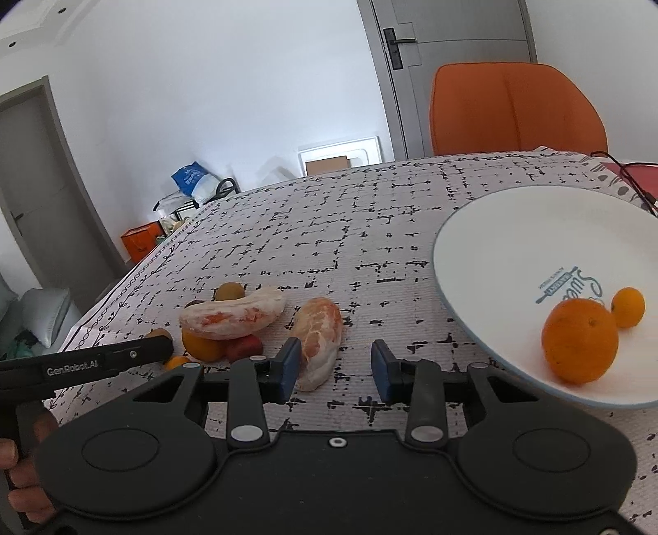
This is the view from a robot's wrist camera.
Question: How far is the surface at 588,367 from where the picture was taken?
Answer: 98 mm

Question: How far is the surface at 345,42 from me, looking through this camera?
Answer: 1256 mm

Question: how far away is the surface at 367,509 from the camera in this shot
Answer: 38 mm

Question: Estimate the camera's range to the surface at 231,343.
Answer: 183 mm

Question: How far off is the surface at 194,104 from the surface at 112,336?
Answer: 1842 mm

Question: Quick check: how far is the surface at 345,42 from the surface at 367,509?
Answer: 1721 mm

